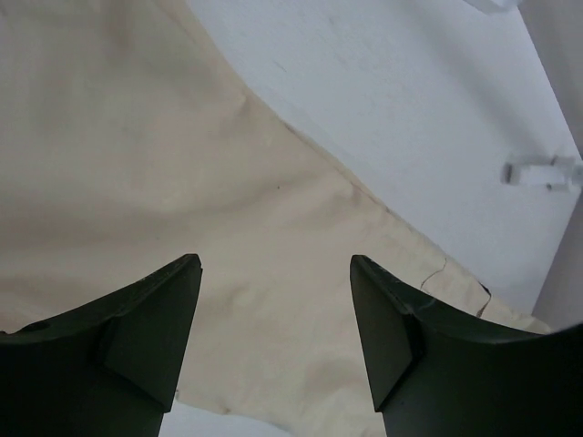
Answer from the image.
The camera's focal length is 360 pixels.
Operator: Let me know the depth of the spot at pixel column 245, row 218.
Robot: Somewhere near 0.277 m.
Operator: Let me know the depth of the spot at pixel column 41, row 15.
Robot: Somewhere near 0.185 m.
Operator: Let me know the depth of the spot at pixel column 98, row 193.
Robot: Somewhere near 0.216 m.
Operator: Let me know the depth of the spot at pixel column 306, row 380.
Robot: Somewhere near 0.353 m.
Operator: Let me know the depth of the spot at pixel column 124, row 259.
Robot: Somewhere near 0.232 m.
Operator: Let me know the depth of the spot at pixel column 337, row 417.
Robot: Somewhere near 0.393 m.
